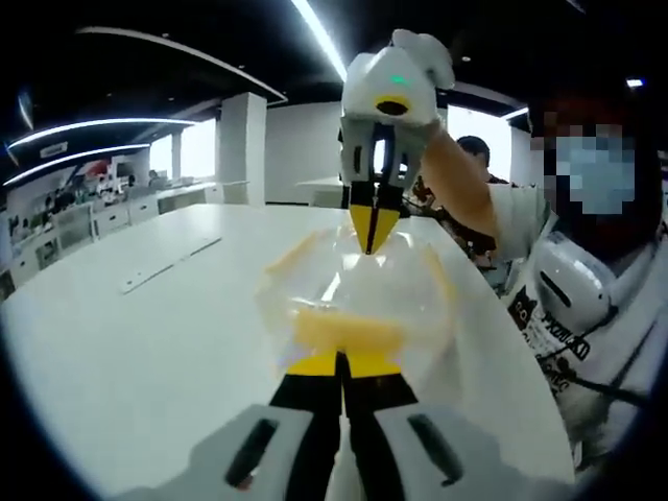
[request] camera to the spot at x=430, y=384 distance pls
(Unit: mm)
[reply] Its depth is about 151 mm.
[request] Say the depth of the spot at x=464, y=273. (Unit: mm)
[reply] 355 mm from the camera.
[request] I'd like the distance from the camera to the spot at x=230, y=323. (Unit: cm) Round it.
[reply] The depth is 22 cm.
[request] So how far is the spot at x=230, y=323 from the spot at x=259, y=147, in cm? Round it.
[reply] They're about 460 cm apart.
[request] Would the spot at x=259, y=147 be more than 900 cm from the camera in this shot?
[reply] no
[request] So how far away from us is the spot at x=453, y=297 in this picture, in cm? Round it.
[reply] 28 cm, roughly.
